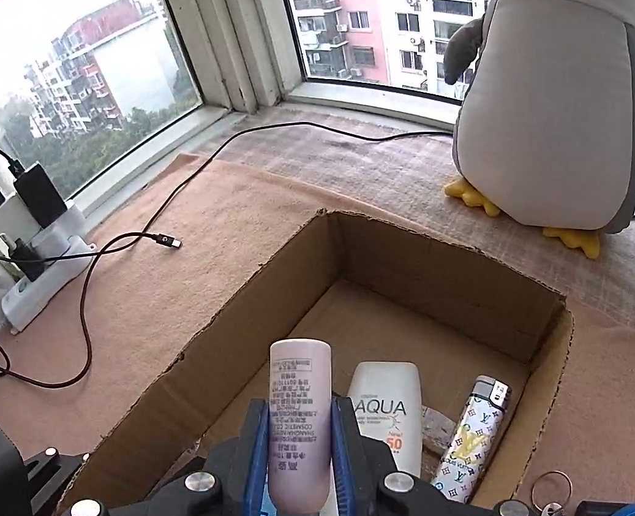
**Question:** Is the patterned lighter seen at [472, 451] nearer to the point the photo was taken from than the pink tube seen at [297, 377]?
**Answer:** No

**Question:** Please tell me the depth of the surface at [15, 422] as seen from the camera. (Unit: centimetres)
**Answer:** 23.7 centimetres

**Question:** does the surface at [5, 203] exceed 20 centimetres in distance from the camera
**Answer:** Yes

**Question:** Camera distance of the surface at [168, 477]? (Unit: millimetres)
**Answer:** 191 millimetres

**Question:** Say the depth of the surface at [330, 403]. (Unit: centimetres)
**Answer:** 11.1 centimetres

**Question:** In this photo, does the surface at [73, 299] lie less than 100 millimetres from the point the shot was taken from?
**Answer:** No

